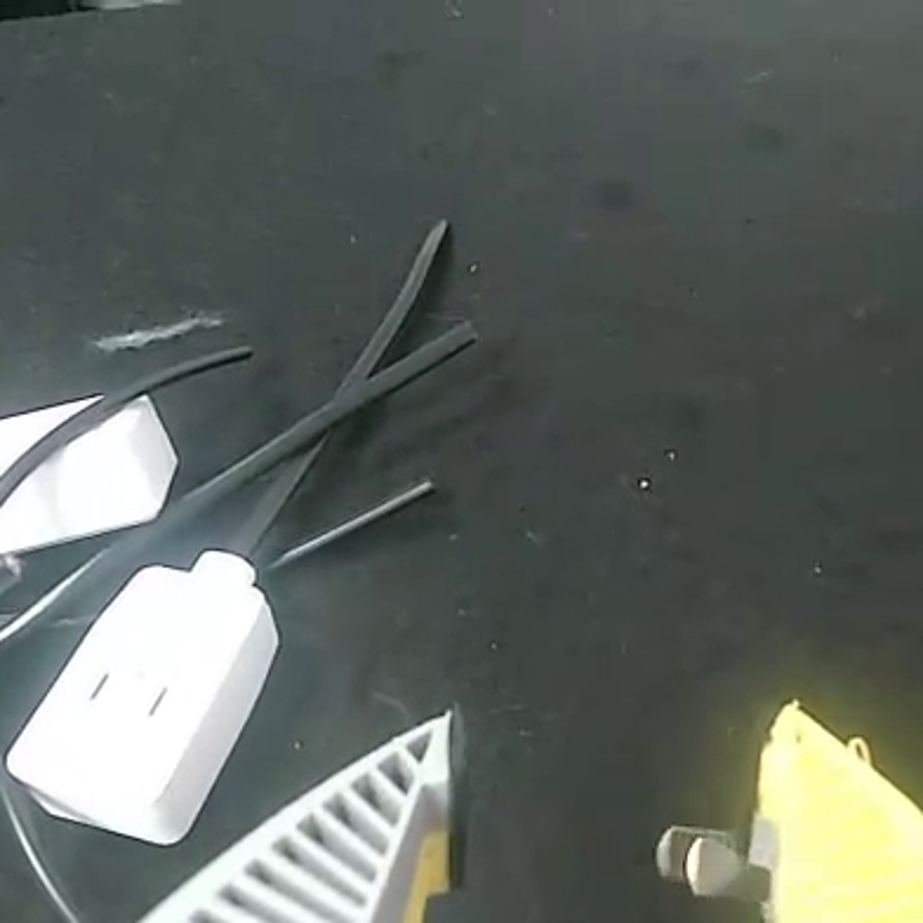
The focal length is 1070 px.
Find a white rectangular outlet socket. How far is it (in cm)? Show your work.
Pixel: (144, 698)
Edges: (82, 823), (224, 552)
Apparent size = sqrt((224 - 82)**2 + (823 - 552)**2) = 306 px
True size ~ 5.7 cm
Distance from the camera = focal length * true size / apparent size = 1070 * 5.7 / 306 = 19.9 cm
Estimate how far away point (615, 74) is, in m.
0.34
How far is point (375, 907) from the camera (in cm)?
9.3
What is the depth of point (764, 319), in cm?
27.7
